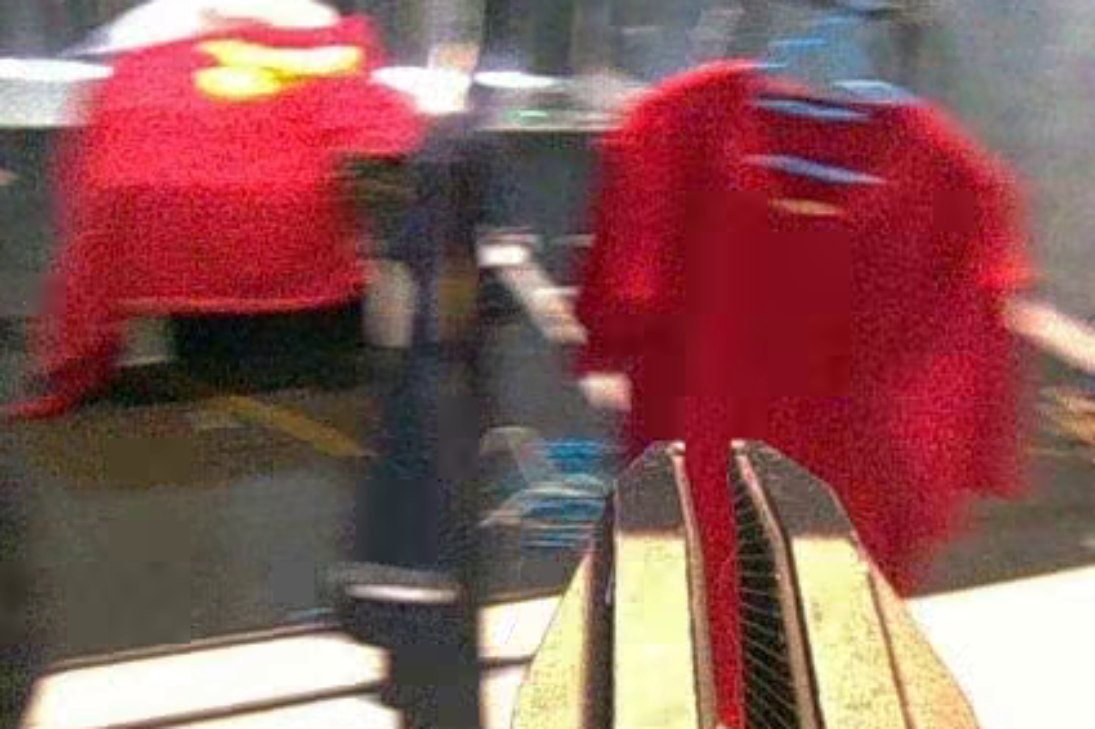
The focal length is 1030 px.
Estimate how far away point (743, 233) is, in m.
0.835
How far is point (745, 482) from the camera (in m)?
0.098
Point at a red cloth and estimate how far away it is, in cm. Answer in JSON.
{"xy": [846, 341], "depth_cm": 85.6}
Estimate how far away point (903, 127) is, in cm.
80.5
